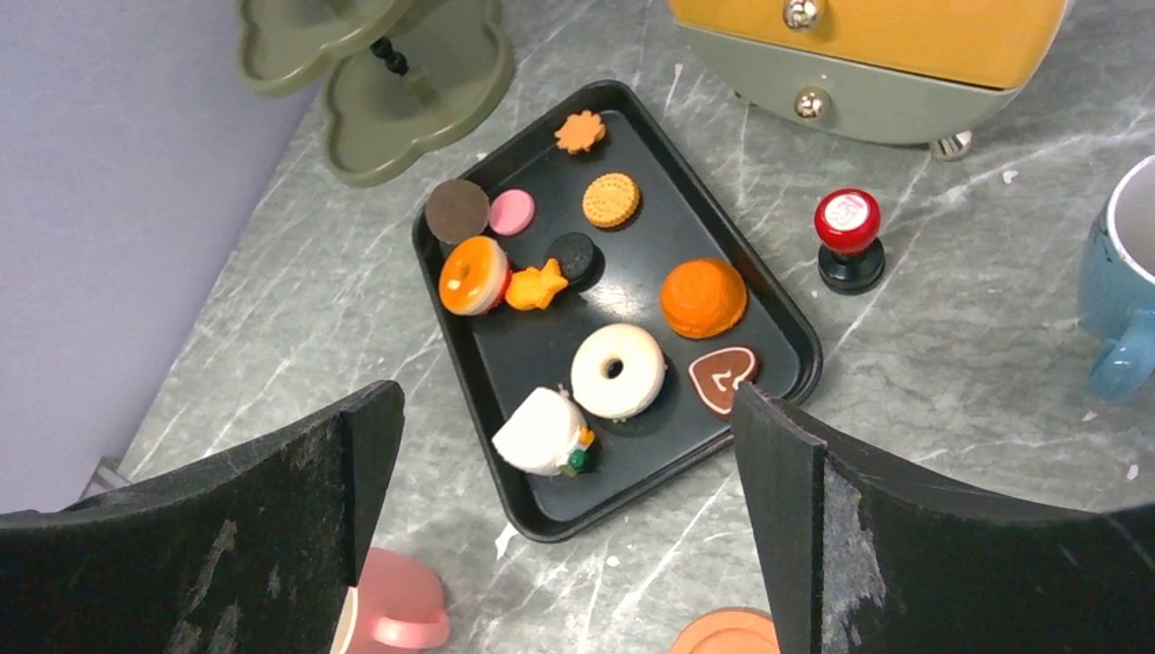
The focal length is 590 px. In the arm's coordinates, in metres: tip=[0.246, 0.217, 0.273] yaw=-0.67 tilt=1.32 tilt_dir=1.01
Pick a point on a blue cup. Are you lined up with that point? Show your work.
Blue cup: at (1124, 273)
Where the gripper would land if lowered vertically: (751, 516)
Offset right in the image ≈ 0.186 m
Offset up in the image ≈ 0.082 m
Image right, in the arm's axes = (cos(yaw), sin(yaw)) = (cos(-0.67), sin(-0.67)) = (0.784, -0.621)
Image up, in the arm's axes = (-sin(yaw), cos(yaw)) = (0.621, 0.784)
Move = offset right × image right + offset up × image up = 0.186 × (0.784, -0.621) + 0.082 × (0.621, 0.784) = (0.197, -0.051) m
New position = tip + move = (0.246, 0.217) + (0.197, -0.051) = (0.443, 0.166) m
Length of the move = √(0.197² + (-0.051)²) = 0.203 m
Lined up (within 0.02 m)? 0.203 ≥ 0.02, so no
